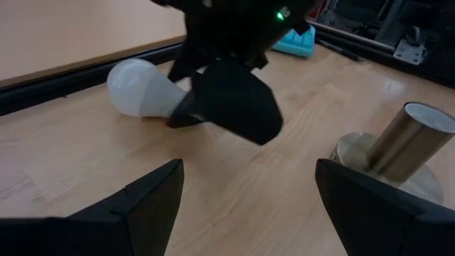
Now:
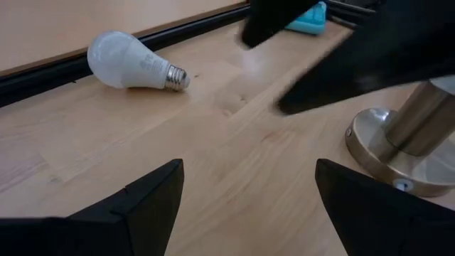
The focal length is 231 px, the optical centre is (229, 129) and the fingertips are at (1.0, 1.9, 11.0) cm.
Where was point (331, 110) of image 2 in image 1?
[316, 134]
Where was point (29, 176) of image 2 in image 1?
[11, 194]
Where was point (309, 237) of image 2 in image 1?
out of view
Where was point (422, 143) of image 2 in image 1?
[400, 169]
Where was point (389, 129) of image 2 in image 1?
[370, 154]
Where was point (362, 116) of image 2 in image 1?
[345, 140]
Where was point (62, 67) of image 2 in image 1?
[57, 81]
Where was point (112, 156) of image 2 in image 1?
[98, 175]
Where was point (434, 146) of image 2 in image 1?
[410, 173]
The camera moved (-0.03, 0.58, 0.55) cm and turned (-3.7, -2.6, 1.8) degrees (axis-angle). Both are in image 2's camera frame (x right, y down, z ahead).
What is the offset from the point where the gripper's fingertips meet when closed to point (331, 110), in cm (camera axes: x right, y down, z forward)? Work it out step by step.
Match in image 1: (316, 134)
Lens distortion: small
Without the rotation = (316, 134) rotated by (3.7, 2.6, -1.8) degrees = (328, 116)
Disparity in y = 116 - 110 = 6 px, too small to triangulate
Depth ≈ 26.0 cm
Right of the camera = (x - centre x) × depth / focal length = (331 - 229) × 26.0 / 231 = 11.5 cm
Down from the camera = (y - centre y) × depth / focal length = (110 - 129) × 26.0 / 231 = -2.1 cm
From the fingertips = (right, down, depth) - fingertips = (11.5, -2.1, 26.0) - (1.0, 1.9, 11.0) = (10.5, -4.0, 15.0) cm
Between the fingers? no
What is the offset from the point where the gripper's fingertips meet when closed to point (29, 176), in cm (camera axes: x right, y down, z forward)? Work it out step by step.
Match in image 1: (11, 194)
Lens distortion: small
Without the rotation = (11, 194) rotated by (3.7, 2.6, -1.8) degrees = (35, 182)
Disparity in x = 35 - 29 = 6 px, too small to triangulate
Depth ≈ 15.2 cm
Right of the camera = (x - centre x) × depth / focal length = (29 - 229) × 15.2 / 231 = -13.2 cm
Down from the camera = (y - centre y) × depth / focal length = (176 - 129) × 15.2 / 231 = 3.1 cm
From the fingertips = (right, down, depth) - fingertips = (-13.2, 3.1, 15.2) - (1.0, 1.9, 11.0) = (-14.2, 1.2, 4.2) cm
Between the fingers? no
